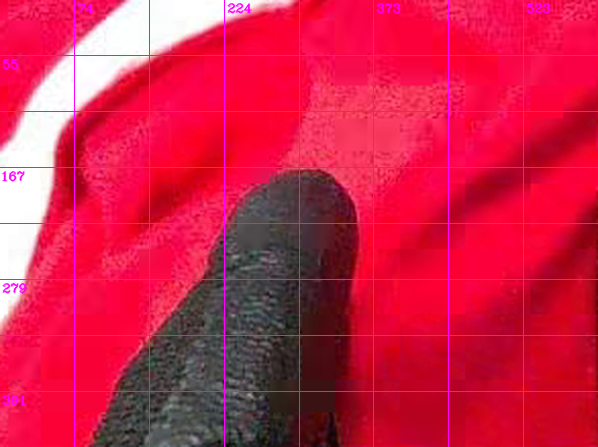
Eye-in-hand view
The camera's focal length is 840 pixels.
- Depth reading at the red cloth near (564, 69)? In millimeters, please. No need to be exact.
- Roughly 95 mm
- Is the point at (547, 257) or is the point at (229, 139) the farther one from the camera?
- The point at (229, 139)
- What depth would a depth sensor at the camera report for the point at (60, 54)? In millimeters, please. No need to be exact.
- Roughly 271 mm
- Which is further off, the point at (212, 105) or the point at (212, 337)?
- The point at (212, 105)
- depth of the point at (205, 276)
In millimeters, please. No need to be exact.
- Roughly 77 mm
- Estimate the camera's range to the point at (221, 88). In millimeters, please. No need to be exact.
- Roughly 175 mm
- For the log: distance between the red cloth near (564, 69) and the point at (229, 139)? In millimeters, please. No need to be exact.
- Roughly 89 mm
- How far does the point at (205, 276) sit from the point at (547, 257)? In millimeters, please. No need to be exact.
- Roughly 44 mm
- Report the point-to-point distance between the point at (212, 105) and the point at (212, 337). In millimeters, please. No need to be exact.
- Roughly 112 mm
